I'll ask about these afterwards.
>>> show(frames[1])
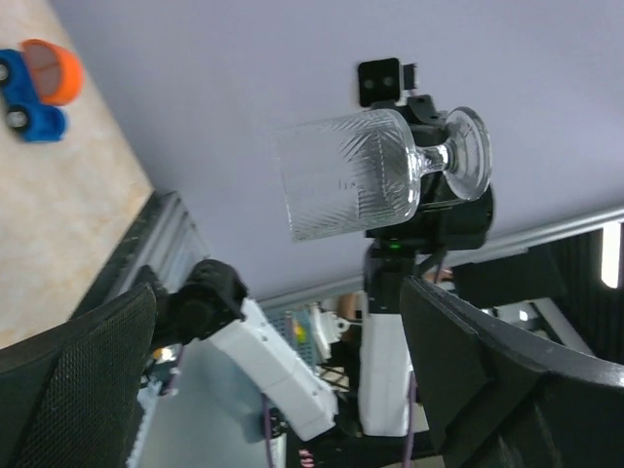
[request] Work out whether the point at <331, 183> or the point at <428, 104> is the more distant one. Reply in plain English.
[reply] Ranking the point at <331, 183> and the point at <428, 104> by depth, the farther comes out as the point at <428, 104>.
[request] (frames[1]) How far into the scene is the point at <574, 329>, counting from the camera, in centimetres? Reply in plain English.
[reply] In camera coordinates, the point at <574, 329> has a depth of 416.9 centimeters.
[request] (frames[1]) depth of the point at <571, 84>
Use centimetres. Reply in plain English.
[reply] The camera sees the point at <571, 84> at a depth of 70.0 centimeters.
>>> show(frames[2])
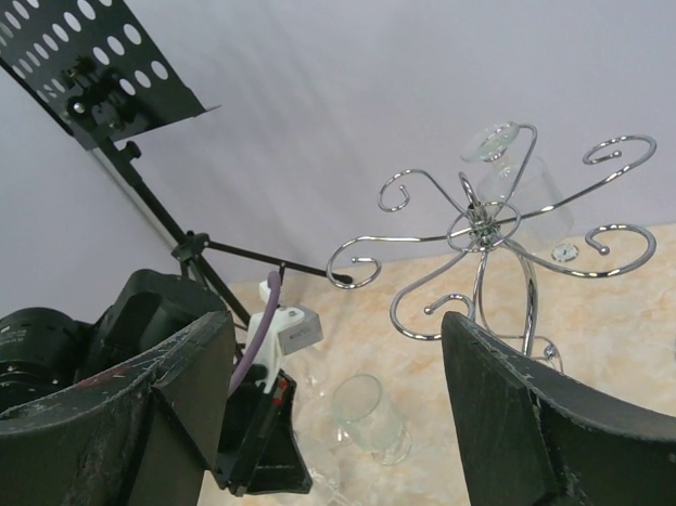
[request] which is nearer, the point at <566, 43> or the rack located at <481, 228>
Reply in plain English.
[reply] Of the point at <566, 43> and the rack located at <481, 228>, the shallower in depth is the rack located at <481, 228>.
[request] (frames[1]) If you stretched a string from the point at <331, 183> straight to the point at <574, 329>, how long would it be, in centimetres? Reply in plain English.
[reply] Taking depth into account, the point at <331, 183> and the point at <574, 329> are 475.3 centimeters apart.
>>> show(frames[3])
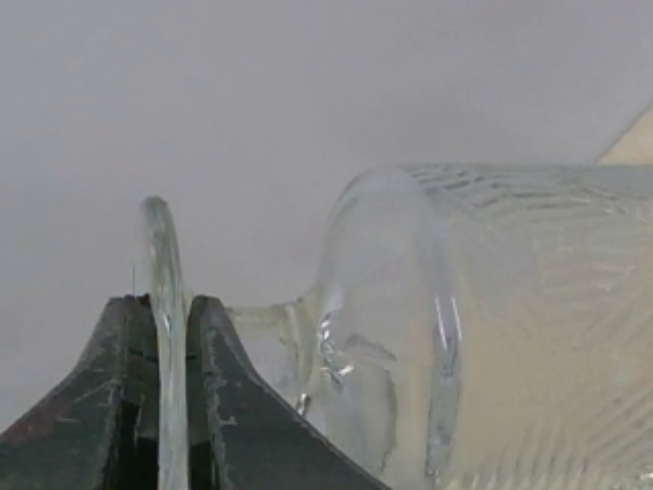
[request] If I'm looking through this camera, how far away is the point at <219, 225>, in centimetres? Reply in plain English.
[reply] The z-distance from the camera to the point at <219, 225> is 60.5 centimeters.
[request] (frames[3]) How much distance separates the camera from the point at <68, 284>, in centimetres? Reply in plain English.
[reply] The point at <68, 284> is at a depth of 60.7 centimeters.
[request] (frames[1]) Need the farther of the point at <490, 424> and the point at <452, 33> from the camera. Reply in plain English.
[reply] Out of the point at <490, 424> and the point at <452, 33>, the one further from the camera is the point at <452, 33>.
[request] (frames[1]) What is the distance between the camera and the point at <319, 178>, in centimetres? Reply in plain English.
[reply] The range from the camera to the point at <319, 178> is 22.9 centimeters.
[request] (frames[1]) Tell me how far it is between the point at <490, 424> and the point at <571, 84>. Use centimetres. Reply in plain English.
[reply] The point at <490, 424> and the point at <571, 84> sit about 77.1 centimeters from each other.
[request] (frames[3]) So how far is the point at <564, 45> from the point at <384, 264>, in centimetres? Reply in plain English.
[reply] From the point at <564, 45> to the point at <384, 264> it is 45.7 centimeters.
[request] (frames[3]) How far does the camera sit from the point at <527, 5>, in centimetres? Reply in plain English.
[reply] The scene depth at the point at <527, 5> is 55.0 centimeters.
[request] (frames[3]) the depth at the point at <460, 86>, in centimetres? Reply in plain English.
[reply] By my estimate, the point at <460, 86> is 57.8 centimeters from the camera.
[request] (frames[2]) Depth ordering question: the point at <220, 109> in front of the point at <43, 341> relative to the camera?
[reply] no
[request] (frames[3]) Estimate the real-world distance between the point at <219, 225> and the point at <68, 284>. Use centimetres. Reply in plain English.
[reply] A string stretched from the point at <219, 225> to the point at <68, 284> would measure 11.6 centimeters.
